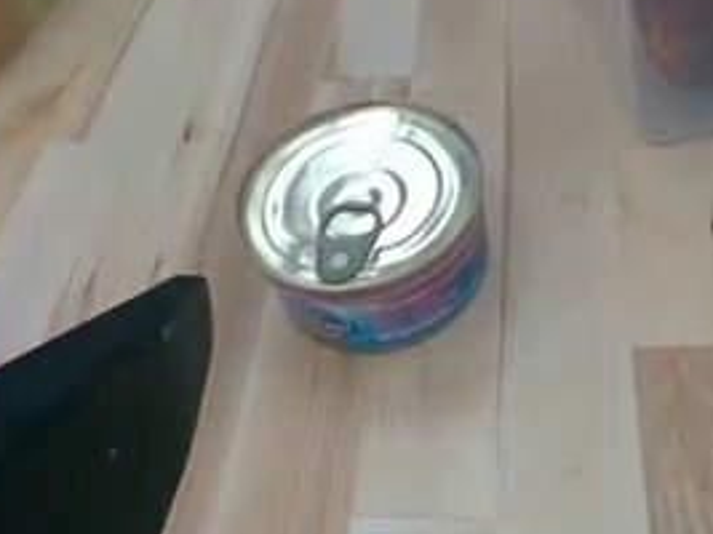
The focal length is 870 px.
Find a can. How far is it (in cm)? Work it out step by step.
Position in the image: (359, 204)
Opposite edges: (354, 106), (370, 349)
Apparent size = sqrt((370 - 354)**2 + (349 - 106)**2) = 244 px
Real size ~ 8.9 cm
Depth = focal length * real size / apparent size = 870 * 8.9 / 244 = 31.7 cm
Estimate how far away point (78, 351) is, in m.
0.080
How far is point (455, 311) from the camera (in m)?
0.303
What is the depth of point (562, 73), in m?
0.389
